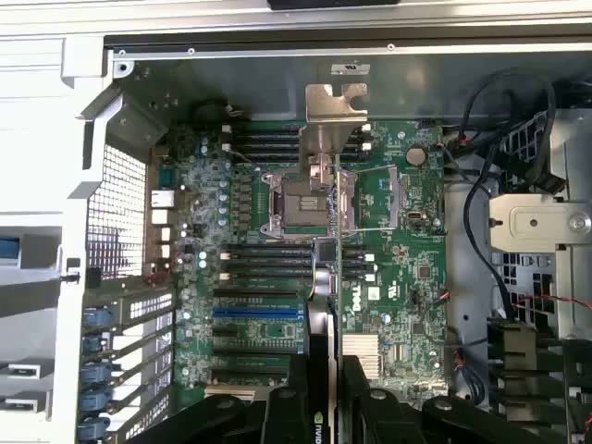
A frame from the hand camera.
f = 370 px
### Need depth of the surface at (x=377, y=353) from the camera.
That's 36.5 centimetres.

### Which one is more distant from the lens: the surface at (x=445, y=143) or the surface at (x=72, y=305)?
The surface at (x=445, y=143) is the more distant one.

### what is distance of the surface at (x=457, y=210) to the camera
Estimated at 38.4 centimetres.

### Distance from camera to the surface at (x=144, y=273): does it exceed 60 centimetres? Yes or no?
no

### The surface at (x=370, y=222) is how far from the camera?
Its depth is about 38.1 centimetres.

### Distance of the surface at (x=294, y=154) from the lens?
Roughly 39.4 centimetres from the viewpoint.

